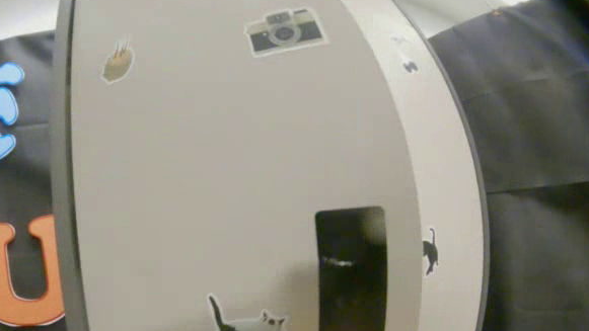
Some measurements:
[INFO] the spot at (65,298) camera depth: 8 in
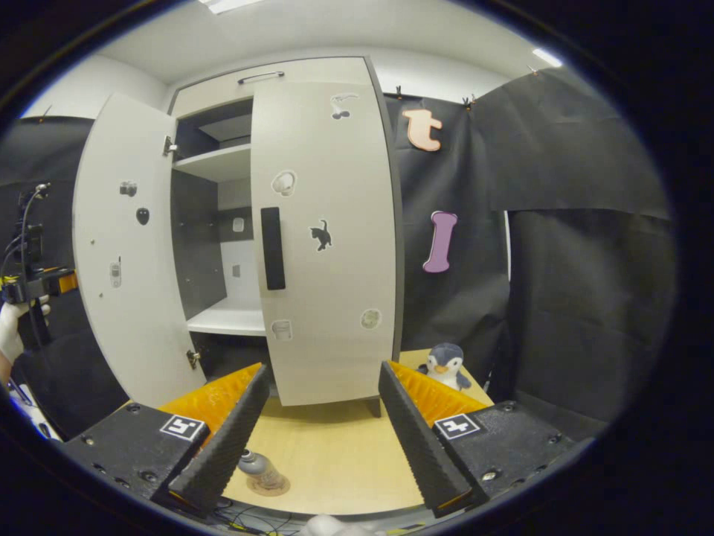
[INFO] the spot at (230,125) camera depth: 21 in
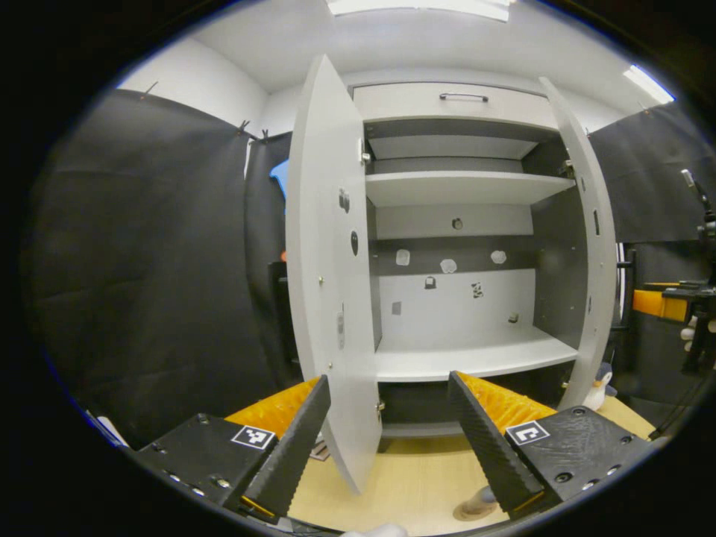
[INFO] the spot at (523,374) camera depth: 22 in
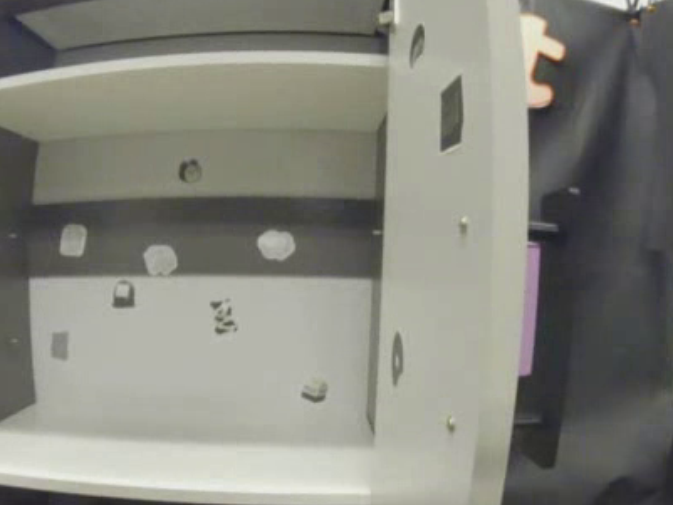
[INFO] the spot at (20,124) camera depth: 24 in
